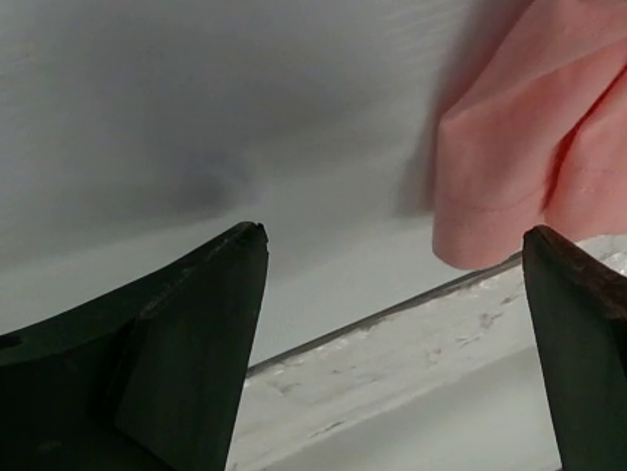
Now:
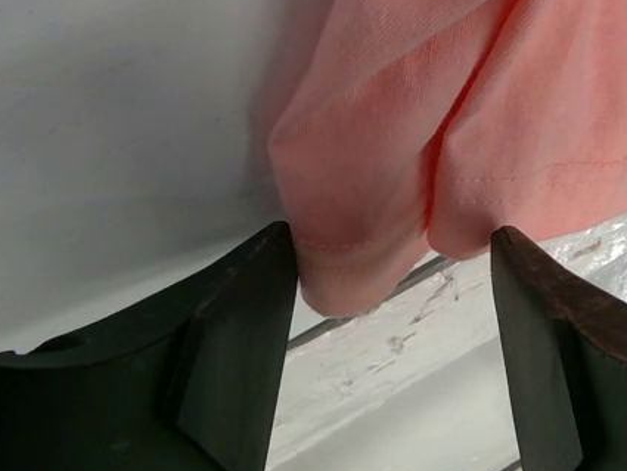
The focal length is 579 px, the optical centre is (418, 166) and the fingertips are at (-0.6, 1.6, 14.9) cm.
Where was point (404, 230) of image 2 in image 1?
[527, 209]
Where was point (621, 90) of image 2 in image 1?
out of view
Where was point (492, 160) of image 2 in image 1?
[613, 156]
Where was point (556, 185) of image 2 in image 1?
out of view
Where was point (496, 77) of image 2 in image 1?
out of view
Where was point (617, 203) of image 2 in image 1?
out of view
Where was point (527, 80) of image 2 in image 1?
out of view
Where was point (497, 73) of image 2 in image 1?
out of view
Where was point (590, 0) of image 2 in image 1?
out of view
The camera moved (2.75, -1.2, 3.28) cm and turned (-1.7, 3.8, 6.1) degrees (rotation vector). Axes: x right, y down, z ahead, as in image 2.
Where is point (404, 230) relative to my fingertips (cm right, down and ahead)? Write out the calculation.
In image 1: (527, 209)
Lens distortion: small
Corrected for the turn = (527, 209) rotated by (1.7, -3.8, -6.1) degrees = (491, 182)
Disparity in x = 491 - 404 = 87 px
Pixels from centre = 491 - 418 = 73 px
Depth = (focal length · move right - pixels from centre · move ahead) / disparity = (579 · 2.75 - 73 · 3.28) / 87 = (1592.25 - 239.44) / 87 = 1352.81 / 87 = 15.5 cm
Right of the camera = (x - centre x) · depth / focal length = (404 - 418) · 15.5 / 579 = -0.4 cm
Down from the camera = (y - centre y) · depth / focal length = (230 - 166) · 15.5 / 579 = 1.7 cm
From the fingertips = (right, down, depth) - fingertips = (-0.4, 1.7, 15.5) - (-0.6, 1.6, 14.9) = (0.2, 0.1, 0.6) cm
Between the fingers? yes
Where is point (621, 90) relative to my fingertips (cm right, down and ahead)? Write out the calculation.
In image 1: out of view, so can't triangulate
Depth by eye ≈ 15.4 cm
Right of the camera = (x - centre x) · depth / focal length = (621 - 418) · 15.4 / 579 = 5.4 cm
Down from the camera = (y - centre y) · depth / focal length = (90 - 166) · 15.4 / 579 = -2.0 cm
From the fingertips = (right, down, depth) - fingertips = (5.4, -2.0, 15.4) - (-0.6, 1.6, 14.9) = (6.0, -3.6, 0.5) cm
Between the fingers? no
